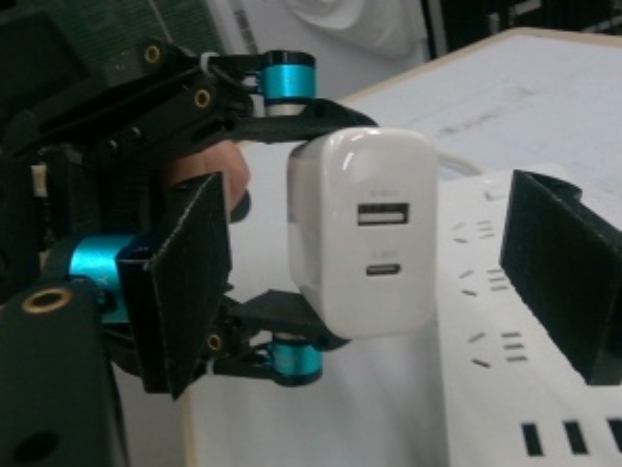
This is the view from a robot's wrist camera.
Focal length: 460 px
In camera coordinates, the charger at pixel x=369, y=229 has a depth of 10.0 centimetres.
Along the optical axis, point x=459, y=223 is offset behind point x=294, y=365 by 13.4 centimetres.
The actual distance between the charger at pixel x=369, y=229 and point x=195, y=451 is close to 18.5 centimetres.
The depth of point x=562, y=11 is 160.9 centimetres.
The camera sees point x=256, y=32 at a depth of 166.3 centimetres.
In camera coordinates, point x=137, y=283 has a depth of 7.2 centimetres.
